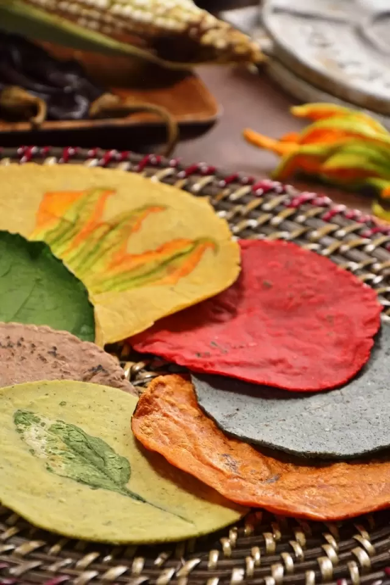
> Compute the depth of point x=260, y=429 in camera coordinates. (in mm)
427
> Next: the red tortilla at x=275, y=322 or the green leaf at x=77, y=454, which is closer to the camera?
green leaf
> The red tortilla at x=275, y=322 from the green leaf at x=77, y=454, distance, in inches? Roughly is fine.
5
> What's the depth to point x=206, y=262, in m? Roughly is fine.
0.51
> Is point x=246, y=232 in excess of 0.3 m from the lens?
Yes
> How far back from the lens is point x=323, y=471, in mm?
415
